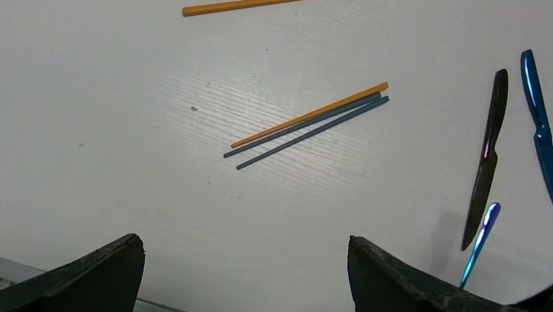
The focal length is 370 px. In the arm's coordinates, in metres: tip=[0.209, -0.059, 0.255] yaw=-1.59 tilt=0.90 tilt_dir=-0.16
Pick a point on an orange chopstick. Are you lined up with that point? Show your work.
Orange chopstick: at (192, 10)
Spot straight below the gripper: (213, 219)
Offset right in the image ≈ -0.023 m
Offset up in the image ≈ 0.217 m
Image right, in the arm's axes = (cos(yaw), sin(yaw)) = (cos(-1.59), sin(-1.59)) = (-0.019, -1.000)
Image up, in the arm's axes = (-sin(yaw), cos(yaw)) = (1.000, -0.019)
Move = offset right × image right + offset up × image up = -0.023 × (-0.019, -1.000) + 0.217 × (1.000, -0.019) = (0.217, 0.019) m
Goal = tip + move = (0.209, -0.059) + (0.217, 0.019) = (0.426, -0.040) m
Length of the move = √(0.217² + 0.019²) = 0.218 m
Lined up (within 0.02 m)? 0.218 ≥ 0.02, so no
